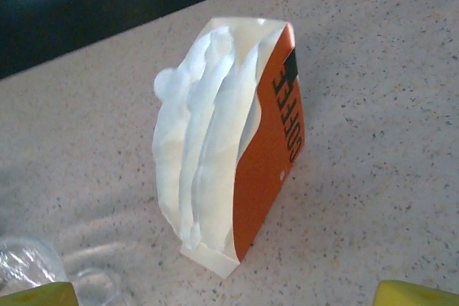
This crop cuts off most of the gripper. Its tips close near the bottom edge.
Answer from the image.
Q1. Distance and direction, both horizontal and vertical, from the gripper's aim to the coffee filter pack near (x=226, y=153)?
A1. right 2 mm, up 15 mm

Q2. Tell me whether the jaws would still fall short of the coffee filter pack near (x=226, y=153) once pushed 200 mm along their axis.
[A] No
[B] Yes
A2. A

